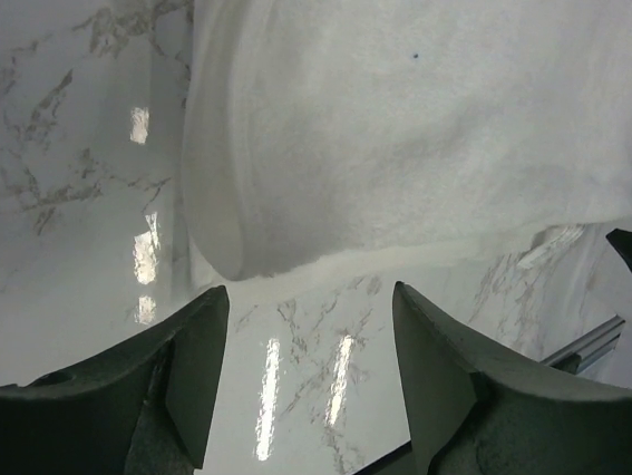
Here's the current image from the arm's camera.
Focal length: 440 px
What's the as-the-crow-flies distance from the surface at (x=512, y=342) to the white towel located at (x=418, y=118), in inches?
13.3 in
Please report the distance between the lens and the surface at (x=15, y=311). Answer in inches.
5.9 in
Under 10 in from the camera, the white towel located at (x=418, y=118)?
yes
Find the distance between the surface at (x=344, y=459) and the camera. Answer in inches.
12.7 in
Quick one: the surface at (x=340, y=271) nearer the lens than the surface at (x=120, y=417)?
no
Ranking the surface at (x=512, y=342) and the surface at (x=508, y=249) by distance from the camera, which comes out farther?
the surface at (x=512, y=342)
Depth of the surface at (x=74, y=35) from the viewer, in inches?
5.3 in
